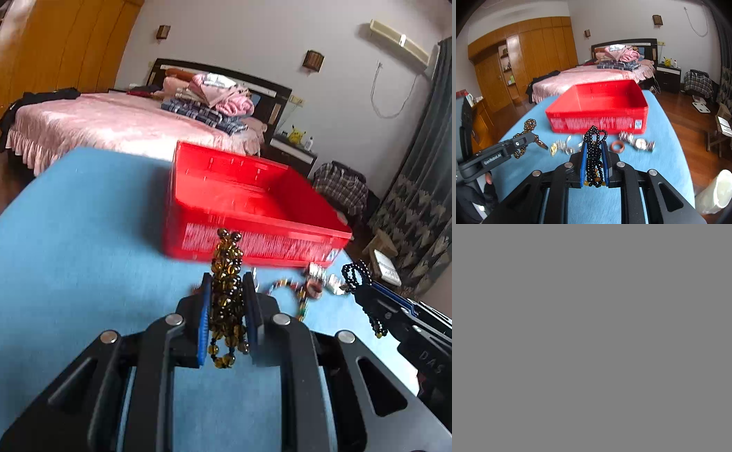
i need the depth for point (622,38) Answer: 78.1 inches.
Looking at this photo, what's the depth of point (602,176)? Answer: 3.9 inches.
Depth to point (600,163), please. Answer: 4.3 inches.
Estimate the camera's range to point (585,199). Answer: 5.1 inches.
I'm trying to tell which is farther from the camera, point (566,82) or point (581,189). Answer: Point (566,82).
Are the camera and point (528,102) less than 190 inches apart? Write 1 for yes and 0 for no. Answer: 1
